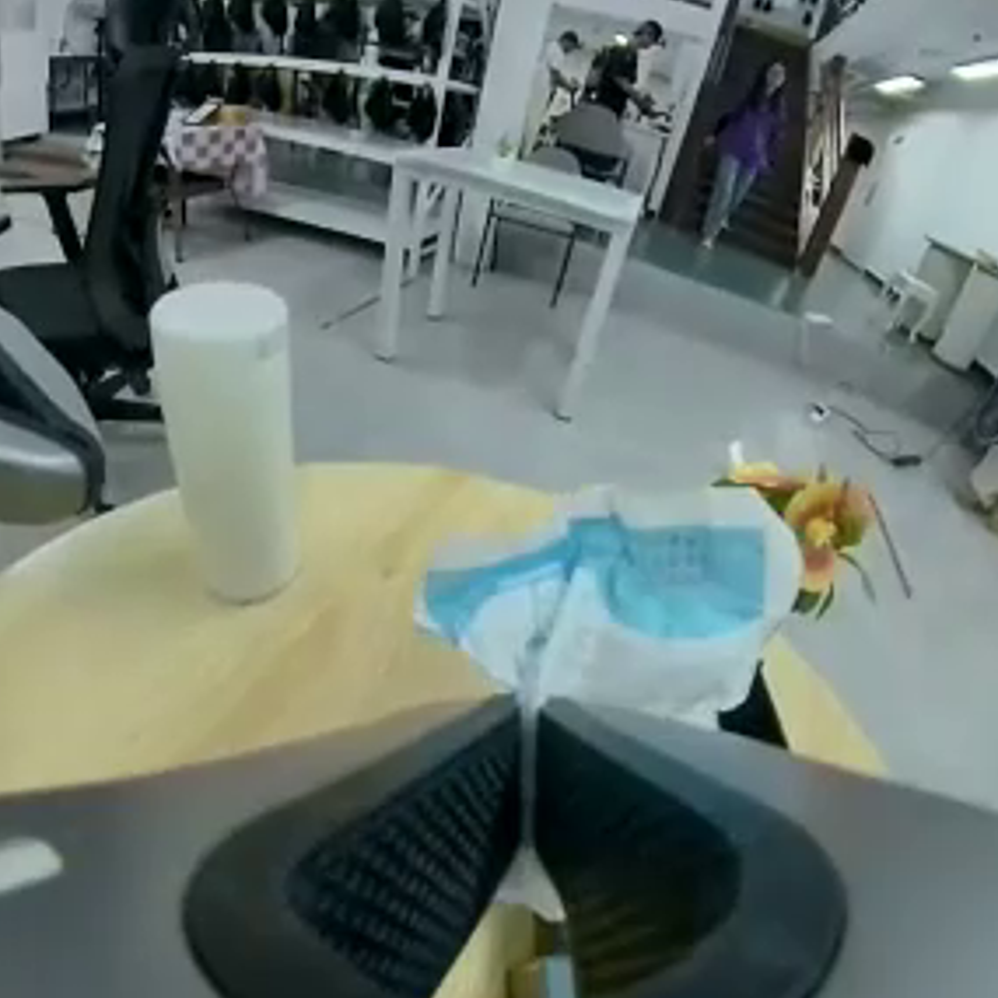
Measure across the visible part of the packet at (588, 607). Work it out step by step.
Actual span: about 8.8 cm
Edges: (414, 607), (793, 607)
Apparent span = 793 - 414 = 379 px
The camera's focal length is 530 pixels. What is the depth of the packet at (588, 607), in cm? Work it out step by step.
Depth = focal length * actual span / apparent span = 530 * 8.8 / 379 = 12.3 cm
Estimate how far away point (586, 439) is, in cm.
189.0
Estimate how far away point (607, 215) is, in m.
1.502
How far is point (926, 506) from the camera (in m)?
2.041
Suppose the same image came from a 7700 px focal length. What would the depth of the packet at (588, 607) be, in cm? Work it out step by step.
Depth = focal length * actual span / apparent span = 7700 * 8.8 / 379 = 178.8 cm
